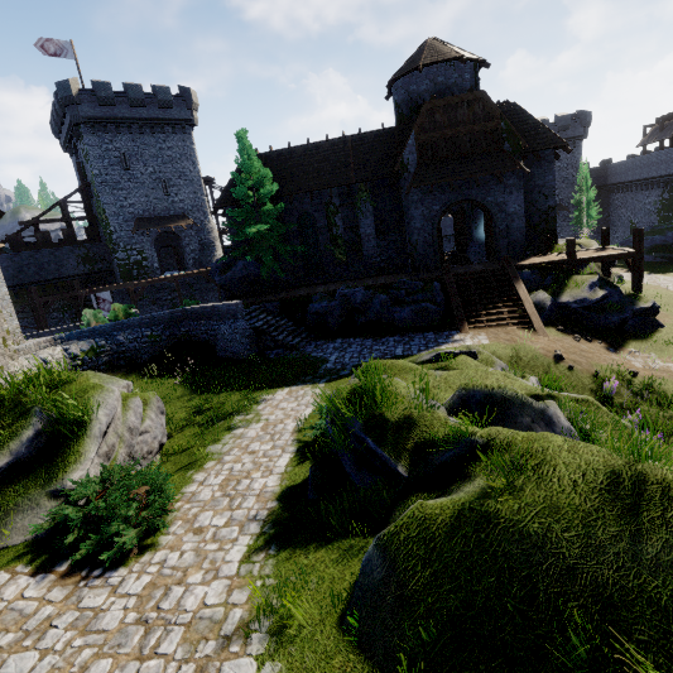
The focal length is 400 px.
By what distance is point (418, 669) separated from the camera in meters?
4.16

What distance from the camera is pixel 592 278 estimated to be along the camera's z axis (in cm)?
1895

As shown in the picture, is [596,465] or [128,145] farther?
[128,145]

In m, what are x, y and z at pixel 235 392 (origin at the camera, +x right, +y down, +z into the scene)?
(-3.76, 2.03, 14.98)

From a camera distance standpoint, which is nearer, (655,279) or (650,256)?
(655,279)

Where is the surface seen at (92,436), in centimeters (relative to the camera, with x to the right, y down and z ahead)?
(-494, 200, 814)

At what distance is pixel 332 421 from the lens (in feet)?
25.9

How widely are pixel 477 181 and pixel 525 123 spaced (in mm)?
6783

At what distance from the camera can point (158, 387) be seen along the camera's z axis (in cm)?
1684

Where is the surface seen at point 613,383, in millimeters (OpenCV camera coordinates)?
(9197, 1525, 13756)

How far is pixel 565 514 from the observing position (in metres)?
4.60

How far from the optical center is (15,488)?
24.1 ft

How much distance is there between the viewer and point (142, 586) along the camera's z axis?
5.90 m

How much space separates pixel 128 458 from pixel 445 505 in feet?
22.9

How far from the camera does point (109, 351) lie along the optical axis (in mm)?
18337

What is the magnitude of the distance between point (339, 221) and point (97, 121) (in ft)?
81.7

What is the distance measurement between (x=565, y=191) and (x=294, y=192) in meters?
44.0

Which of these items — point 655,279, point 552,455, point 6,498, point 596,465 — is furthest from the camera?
point 655,279

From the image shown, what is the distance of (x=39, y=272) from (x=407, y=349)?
34.3m

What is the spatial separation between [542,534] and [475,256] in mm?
28704

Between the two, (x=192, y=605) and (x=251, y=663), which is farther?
(x=192, y=605)

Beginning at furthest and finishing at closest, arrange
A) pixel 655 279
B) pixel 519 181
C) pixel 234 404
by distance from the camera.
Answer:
pixel 655 279 > pixel 519 181 > pixel 234 404

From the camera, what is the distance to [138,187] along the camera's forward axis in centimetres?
3684
